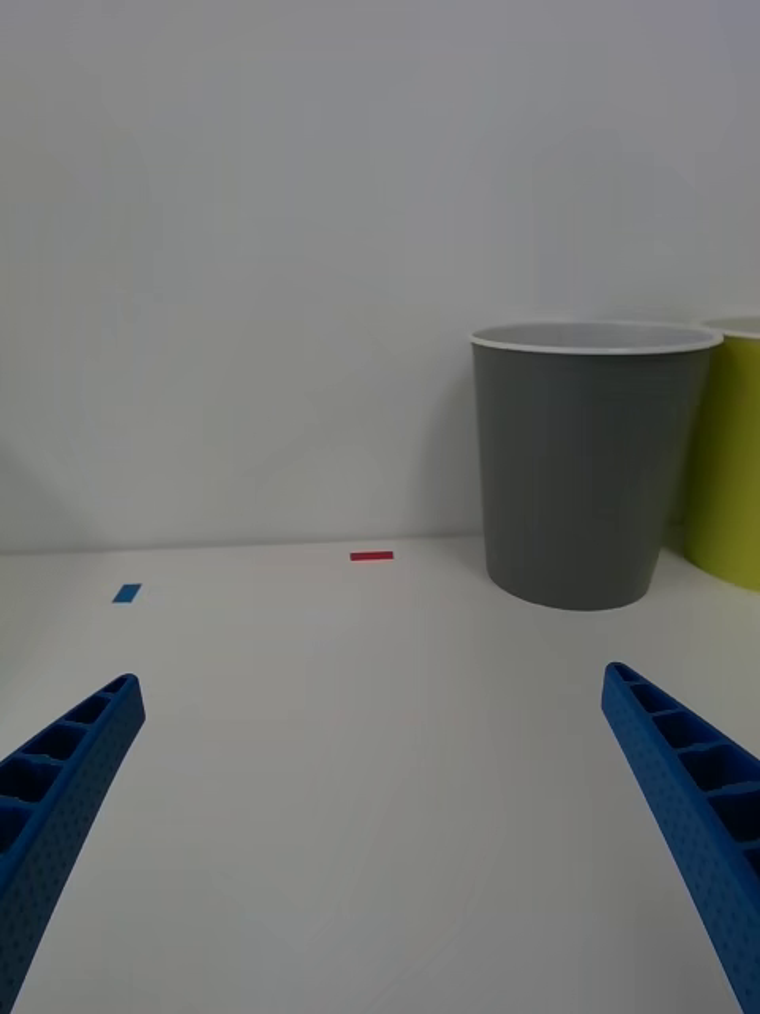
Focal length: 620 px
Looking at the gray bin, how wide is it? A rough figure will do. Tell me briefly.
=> Probably around 16 centimeters.
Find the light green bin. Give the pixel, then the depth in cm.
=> (733, 452), 54 centimeters
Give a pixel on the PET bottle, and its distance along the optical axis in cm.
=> I can't spot any PET bottle.
